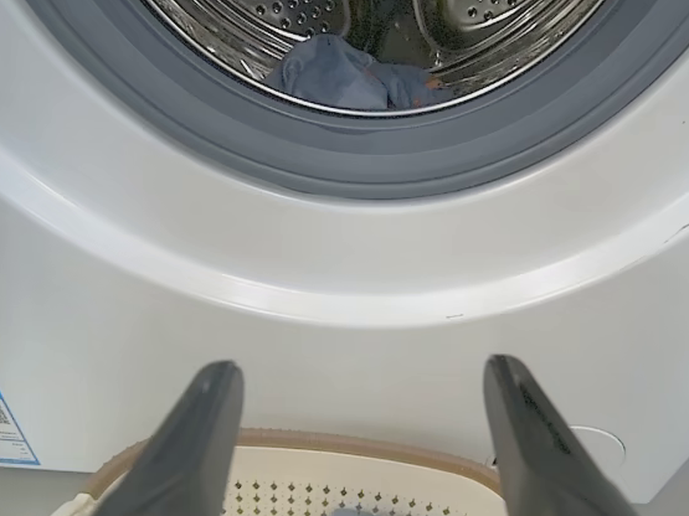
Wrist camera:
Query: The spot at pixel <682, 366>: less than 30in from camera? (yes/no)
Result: yes
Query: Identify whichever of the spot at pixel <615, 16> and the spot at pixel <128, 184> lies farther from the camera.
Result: the spot at pixel <128, 184>
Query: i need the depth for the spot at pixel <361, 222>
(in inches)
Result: 13.4in
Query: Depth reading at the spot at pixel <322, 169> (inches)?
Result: 12.6in
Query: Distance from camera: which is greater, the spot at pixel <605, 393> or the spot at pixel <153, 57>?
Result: the spot at pixel <605, 393>
